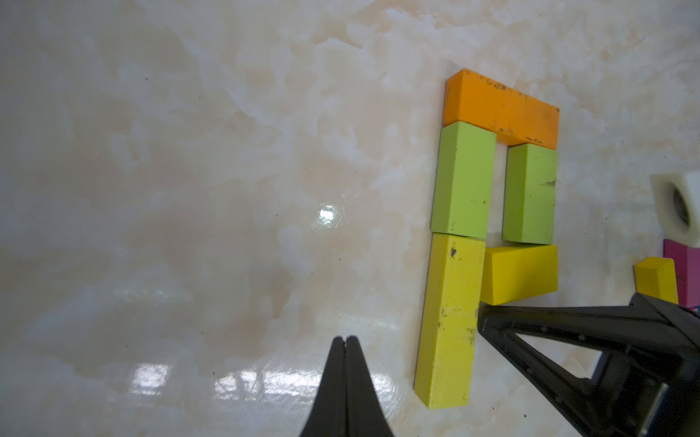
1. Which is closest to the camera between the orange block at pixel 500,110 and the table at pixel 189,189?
the table
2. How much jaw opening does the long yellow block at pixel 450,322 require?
3.2 cm
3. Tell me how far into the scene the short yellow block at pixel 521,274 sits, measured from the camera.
15.4 cm
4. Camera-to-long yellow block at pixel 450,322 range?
13.6 cm
